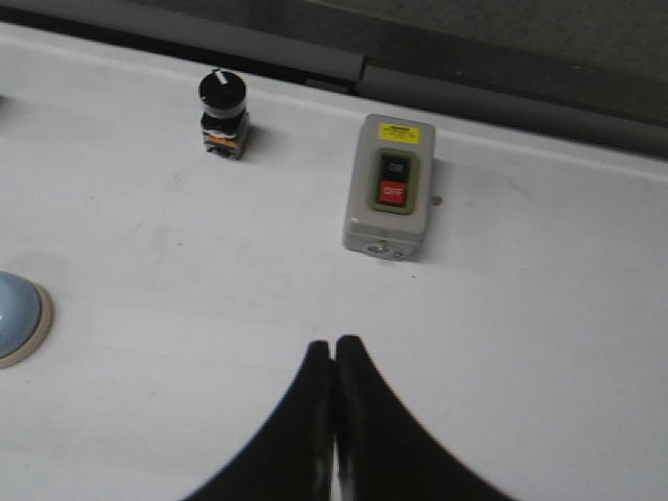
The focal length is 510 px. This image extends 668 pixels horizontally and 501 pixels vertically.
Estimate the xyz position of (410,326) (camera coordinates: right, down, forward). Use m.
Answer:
(0.060, 0.066, 0.386)

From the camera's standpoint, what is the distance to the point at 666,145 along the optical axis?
470 millimetres

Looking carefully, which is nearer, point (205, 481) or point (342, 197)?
point (205, 481)

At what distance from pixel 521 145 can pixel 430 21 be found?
15.1 cm

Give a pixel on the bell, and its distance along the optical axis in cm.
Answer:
(19, 317), 32.7 cm

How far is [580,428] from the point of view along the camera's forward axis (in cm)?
36.8

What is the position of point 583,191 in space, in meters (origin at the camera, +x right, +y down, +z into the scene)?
(0.223, -0.041, 0.457)

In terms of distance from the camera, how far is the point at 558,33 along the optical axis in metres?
0.400

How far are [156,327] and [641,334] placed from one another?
36.8 cm

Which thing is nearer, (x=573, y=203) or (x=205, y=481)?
(x=205, y=481)

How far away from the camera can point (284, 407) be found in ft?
0.274

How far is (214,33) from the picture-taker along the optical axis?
1.463ft

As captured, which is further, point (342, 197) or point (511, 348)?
point (342, 197)

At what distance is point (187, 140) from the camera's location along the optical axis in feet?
1.412

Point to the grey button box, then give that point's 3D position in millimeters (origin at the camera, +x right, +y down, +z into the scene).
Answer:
(389, 186), at (43, -38, 374)

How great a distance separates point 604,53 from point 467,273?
0.198 metres

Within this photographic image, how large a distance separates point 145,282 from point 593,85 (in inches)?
14.69

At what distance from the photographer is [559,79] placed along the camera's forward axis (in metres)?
0.406

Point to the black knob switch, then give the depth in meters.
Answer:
[222, 113], 0.375 meters

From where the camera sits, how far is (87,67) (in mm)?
449
